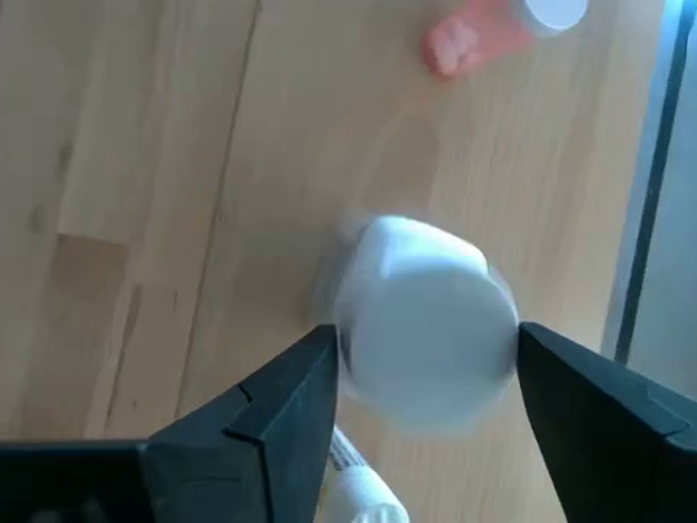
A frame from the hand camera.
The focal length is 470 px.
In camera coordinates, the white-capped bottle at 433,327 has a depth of 0.101 meters.
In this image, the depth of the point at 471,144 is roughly 0.201 meters.
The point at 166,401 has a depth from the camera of 0.310 meters.
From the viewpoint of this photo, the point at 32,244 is 0.279 meters away.
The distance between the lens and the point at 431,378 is 0.102 meters.
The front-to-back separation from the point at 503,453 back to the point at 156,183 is 0.081 meters.
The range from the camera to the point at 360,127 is 0.183 meters.
